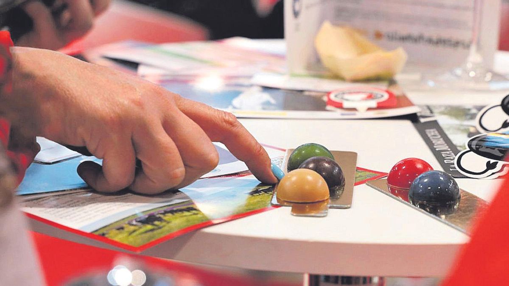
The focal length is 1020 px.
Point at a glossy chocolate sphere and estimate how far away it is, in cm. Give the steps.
Location: (435, 192)
Opposite edges: (410, 187), (460, 198)
Apparent size = √((460 − 410)² + (198 − 187)²) = 51 px
Actual size ≈ 3.2 cm
Distance = focal length × actual size / apparent size = 1020 × 3.2 / 51 = 64.0 cm
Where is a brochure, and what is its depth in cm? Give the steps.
Location: (154, 210)
Opposite edges: (34, 226), (386, 175)
Apparent size = √((386 − 34)² + (226 − 175)²) = 356 px
Actual size ≈ 21.9 cm
Distance = focal length × actual size / apparent size = 1020 × 21.9 / 356 = 62.7 cm
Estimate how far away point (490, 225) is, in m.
0.442
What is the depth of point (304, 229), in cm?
60.8
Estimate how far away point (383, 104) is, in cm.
93.0
